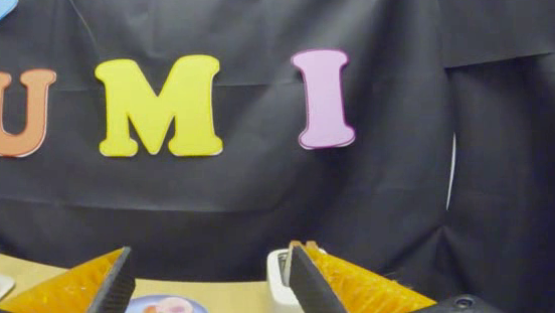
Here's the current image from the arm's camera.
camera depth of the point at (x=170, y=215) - 83.8 centimetres
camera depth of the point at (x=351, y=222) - 94.8 centimetres
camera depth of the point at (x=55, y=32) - 72.9 centimetres
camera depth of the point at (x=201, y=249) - 86.3 centimetres
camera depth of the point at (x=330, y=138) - 89.3 centimetres
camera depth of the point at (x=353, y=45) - 87.1 centimetres
